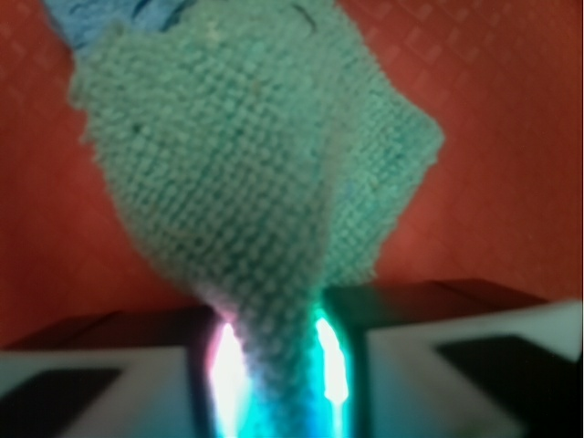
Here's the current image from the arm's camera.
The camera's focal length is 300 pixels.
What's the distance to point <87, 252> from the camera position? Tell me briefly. 7.2 centimeters.
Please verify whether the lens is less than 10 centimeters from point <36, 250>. yes
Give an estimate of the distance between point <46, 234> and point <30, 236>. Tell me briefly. Straight line: 0.4 centimeters.
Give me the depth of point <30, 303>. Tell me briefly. Estimated at 7.0 centimeters.
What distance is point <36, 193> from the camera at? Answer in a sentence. The camera is 6.9 centimeters from point <36, 193>.
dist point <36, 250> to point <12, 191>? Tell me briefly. Around 1.6 centimeters.
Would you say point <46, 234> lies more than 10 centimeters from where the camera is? no
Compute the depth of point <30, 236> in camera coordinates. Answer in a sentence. Point <30, 236> sits about 7.0 centimeters away.
